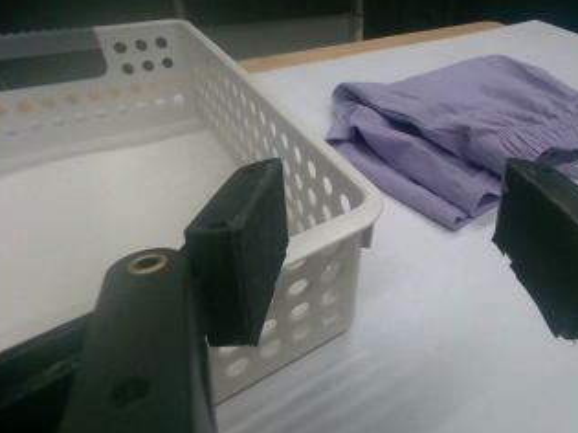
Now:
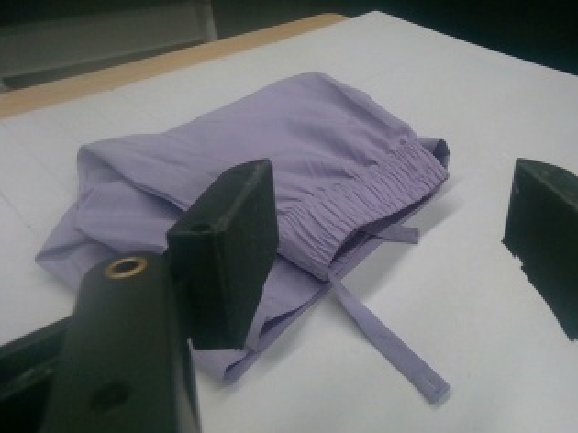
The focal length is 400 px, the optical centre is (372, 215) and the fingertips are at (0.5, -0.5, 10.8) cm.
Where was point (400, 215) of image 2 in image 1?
[575, 157]
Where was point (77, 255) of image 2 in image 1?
[344, 147]
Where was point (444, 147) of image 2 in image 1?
out of view
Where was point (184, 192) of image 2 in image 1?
[420, 114]
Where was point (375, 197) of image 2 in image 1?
[558, 137]
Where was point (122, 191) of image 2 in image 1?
[371, 112]
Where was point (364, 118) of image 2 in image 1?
[544, 88]
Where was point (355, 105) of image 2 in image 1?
[535, 78]
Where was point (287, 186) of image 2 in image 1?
[496, 117]
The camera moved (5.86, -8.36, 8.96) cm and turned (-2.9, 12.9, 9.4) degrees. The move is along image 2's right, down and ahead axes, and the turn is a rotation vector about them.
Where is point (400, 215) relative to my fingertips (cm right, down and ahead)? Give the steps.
In image 1: (575, 157)
Lens distortion: small
With the camera's turn undone = (575, 157) rotated by (2.9, -12.9, -9.4) degrees = (461, 118)
Parallax in y = 118 - 215 = -97 px
Pixels from centre = 118 - 215 = -97 px
Depth = (focal length × move down - pixels from centre × move ahead) / parallax = (400 × (-8.36) - (-97) × 8.96) / (-97) = (-3344 - (-869.12)) / (-97) = -2474.88 / (-97) = 25.5 cm
Right of the camera = (x - centre x) × depth / focal length = (400 - 372) × 25.5 / 400 = 1.8 cm
Down from the camera = (y - centre y) × depth / focal length = (215 - 215) × 25.5 / 400 = 0.0 cm
From the fingertips = (right, down, depth) - fingertips = (1.8, 0.0, 25.5) - (0.5, -0.5, 10.8) = (1.3, 0.5, 14.7) cm
Is that point where the fingertips would close? no
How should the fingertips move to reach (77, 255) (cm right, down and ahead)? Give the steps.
In image 1: (344, 147)
Lens distortion: small
With the camera's turn undone = (344, 147) rotated by (2.9, -12.9, -9.4) degrees = (237, 136)
Parallax in x = 237 - 77 = 160 px
Pixels from centre = 237 - 372 = -135 px
Depth = (focal length × move right - pixels from centre × move ahead) / parallax = (400 × 5.86 - (-135) × 8.96) / 160 = (2344 - (-1209.6)) / 160 = 3553.6 / 160 = 22.2 cm
Right of the camera ≈ -16.6 cm
Down from the camera ≈ 2.3 cm
From the fingertips = (right, down, depth) - fingertips = (-16.6, 2.3, 22.2) - (0.5, -0.5, 10.8) = (-17.1, 2.8, 11.4) cm
Is that point where the fingertips would close? no
